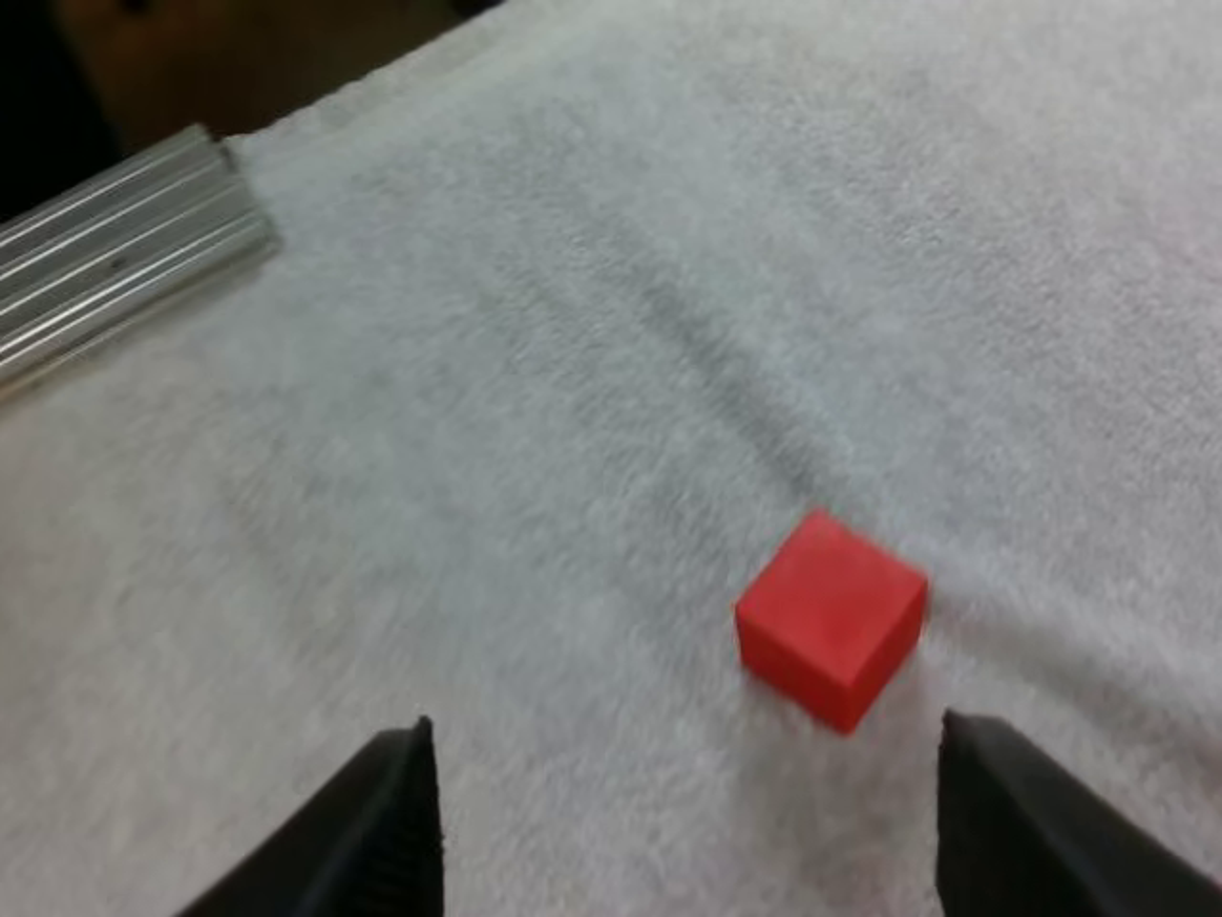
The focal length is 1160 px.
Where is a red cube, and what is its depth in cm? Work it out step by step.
Pixel: (829, 619)
Opposite edges: (780, 690), (878, 548)
Apparent size = sqrt((878 - 780)^2 + (690 - 548)^2) = 173 px
Actual size: about 5.1 cm
Depth = focal length * actual size / apparent size = 1160 * 5.1 / 173 = 34.2 cm
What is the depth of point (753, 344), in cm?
42.0
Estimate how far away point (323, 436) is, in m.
0.429
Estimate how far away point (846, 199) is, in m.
0.451
